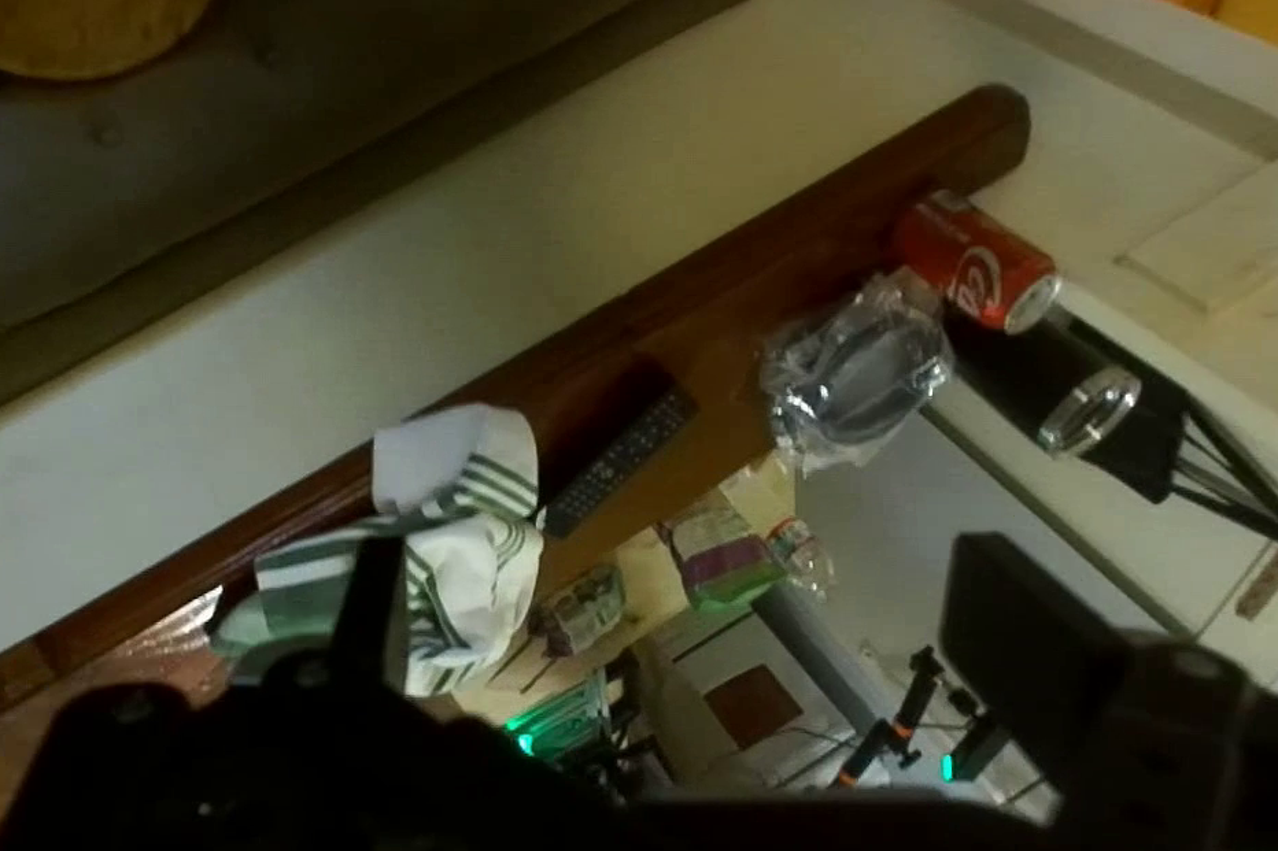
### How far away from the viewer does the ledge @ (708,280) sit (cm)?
76.5 cm

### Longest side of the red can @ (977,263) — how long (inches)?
5.2 in

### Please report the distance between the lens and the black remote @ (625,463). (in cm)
80.5 cm

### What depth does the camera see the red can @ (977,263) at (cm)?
75.6 cm

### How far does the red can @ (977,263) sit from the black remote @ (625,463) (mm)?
302 mm

